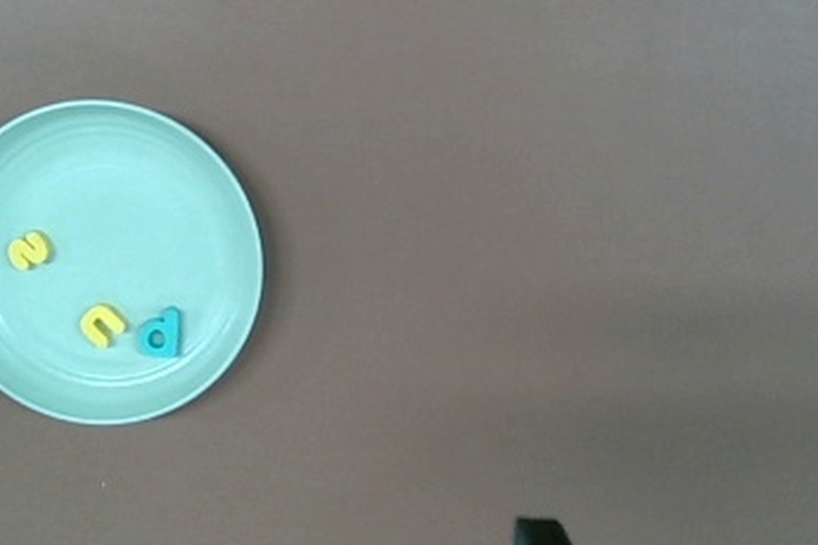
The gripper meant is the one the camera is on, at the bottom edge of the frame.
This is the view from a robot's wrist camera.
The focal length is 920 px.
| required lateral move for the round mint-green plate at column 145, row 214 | left |
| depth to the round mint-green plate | 56.7 centimetres |
